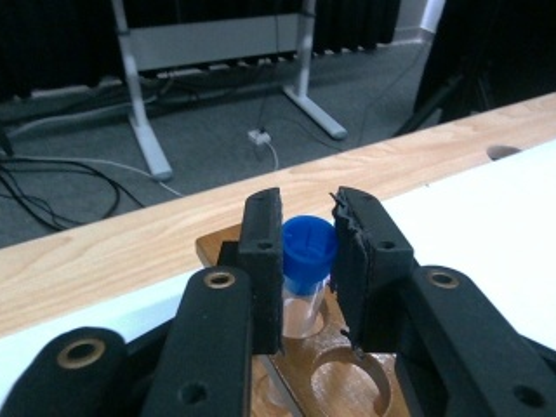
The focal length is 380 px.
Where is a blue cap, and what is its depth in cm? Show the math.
Location: (310, 238)
Endpoints: (310, 216), (310, 294)
Size in pixels = 294 - 216 = 78 px
Physical size ≈ 2.0 cm
Depth = focal length · physical size / size in pixels = 380 · 2.0 / 78 = 9.7 cm
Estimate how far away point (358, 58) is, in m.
2.340
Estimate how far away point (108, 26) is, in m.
1.744
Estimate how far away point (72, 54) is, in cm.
174.2
